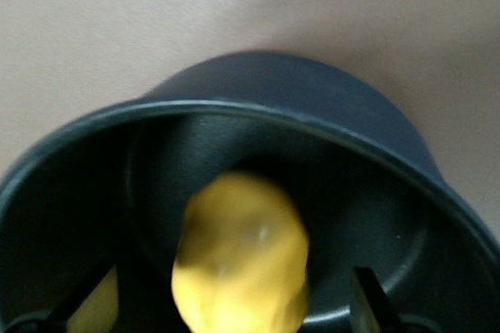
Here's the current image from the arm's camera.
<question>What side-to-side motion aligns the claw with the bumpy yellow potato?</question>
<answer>2 mm right.</answer>
